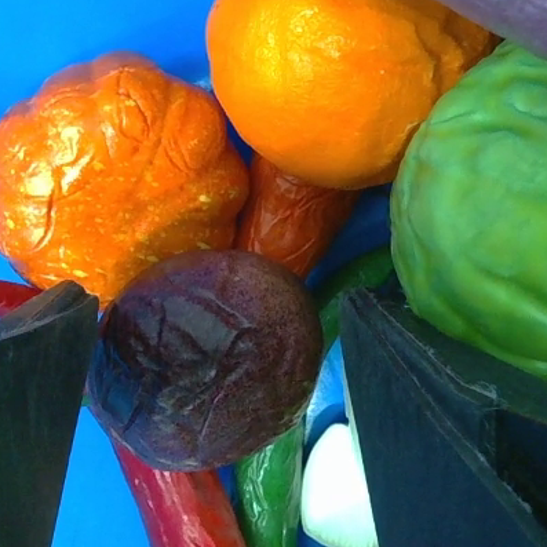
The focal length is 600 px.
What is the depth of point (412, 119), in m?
0.129
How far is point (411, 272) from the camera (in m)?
0.112
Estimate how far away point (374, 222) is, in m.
0.194
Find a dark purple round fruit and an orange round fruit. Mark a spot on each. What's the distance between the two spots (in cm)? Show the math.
Dark purple round fruit: at (207, 357), depth: about 13.5 cm
Orange round fruit: at (338, 50), depth: about 12.4 cm
Offset in the image plane: about 7.2 cm
Depth offset = 13.5 - 12.4 = 1.1 cm
Total distance = sqrt(offset in the image plane^2 + depth offset^2) = sqrt(7.2^2 + 1.1^2) = 7.3 cm
